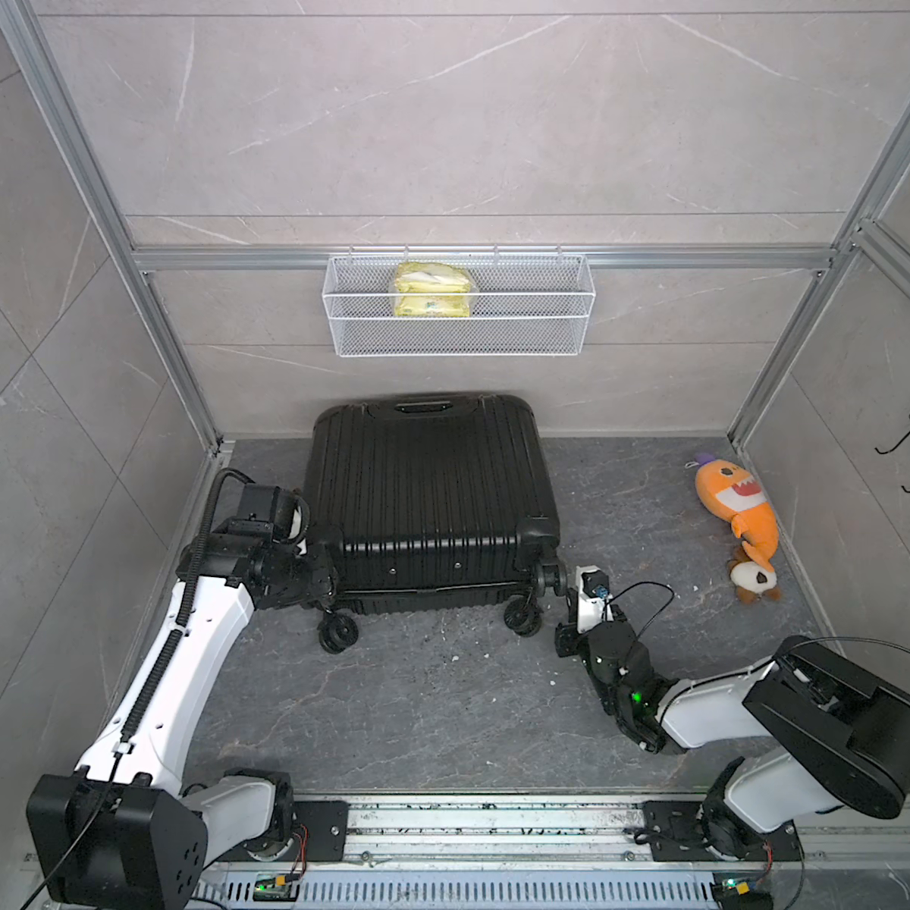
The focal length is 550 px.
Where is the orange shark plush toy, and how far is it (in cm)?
(730, 492), 103.1 cm
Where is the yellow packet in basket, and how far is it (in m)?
(422, 288), 0.895 m
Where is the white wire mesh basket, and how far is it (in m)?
(406, 304), 0.882 m
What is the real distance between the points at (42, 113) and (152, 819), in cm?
89.9
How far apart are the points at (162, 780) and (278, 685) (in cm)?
49.4
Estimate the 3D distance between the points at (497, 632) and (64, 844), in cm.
65.6
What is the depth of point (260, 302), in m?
1.017
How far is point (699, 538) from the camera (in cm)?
107.2
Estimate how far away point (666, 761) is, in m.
0.815
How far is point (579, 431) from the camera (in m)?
1.259
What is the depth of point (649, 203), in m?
0.880
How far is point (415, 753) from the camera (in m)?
0.820
